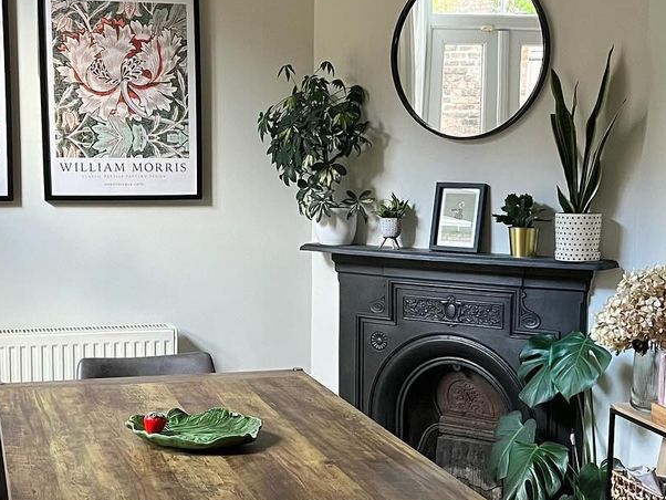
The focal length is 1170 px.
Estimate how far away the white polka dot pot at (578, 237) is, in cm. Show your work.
Opposite edges: (578, 213), (578, 263)
Real size: about 16.0 cm
Size in the image = 263 - 213 = 50 px
Distance = focal length * real size / size in the image = 1170 * 16.0 / 50 = 374.4 cm
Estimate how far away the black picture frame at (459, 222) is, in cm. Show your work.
Opposite edges: (459, 182), (459, 252)
Real size: about 23.8 cm
Size in the image = 252 - 182 = 70 px
Distance = focal length * real size / size in the image = 1170 * 23.8 / 70 = 397.8 cm
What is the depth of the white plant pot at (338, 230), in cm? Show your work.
Opposite edges: (312, 228), (357, 228)
Real size: about 16.2 cm
Size in the image = 357 - 312 = 45 px
Distance = focal length * real size / size in the image = 1170 * 16.2 / 45 = 421.2 cm
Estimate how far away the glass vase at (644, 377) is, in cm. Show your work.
Opposite edges: (647, 344), (642, 411)
Real size: about 18.7 cm
Size in the image = sqrt((647 - 642)^2 + (411 - 344)^2) = 67 px
Distance = focal length * real size / size in the image = 1170 * 18.7 / 67 = 326.6 cm
